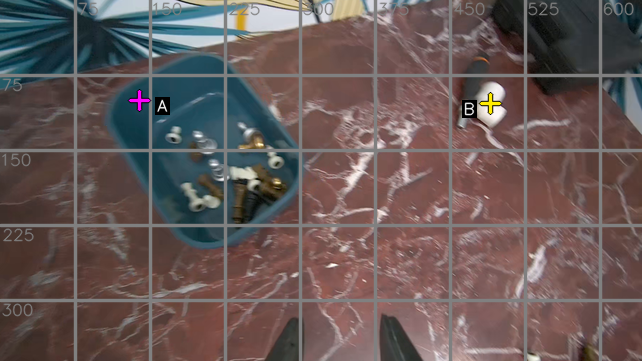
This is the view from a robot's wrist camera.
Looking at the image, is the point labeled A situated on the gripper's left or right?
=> Left.
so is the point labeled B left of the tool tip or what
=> Nope.
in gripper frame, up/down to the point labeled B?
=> Up: 2.8 centimetres.
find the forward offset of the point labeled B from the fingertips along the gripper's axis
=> 36.1 centimetres.
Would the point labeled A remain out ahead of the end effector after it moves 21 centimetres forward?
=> Yep.
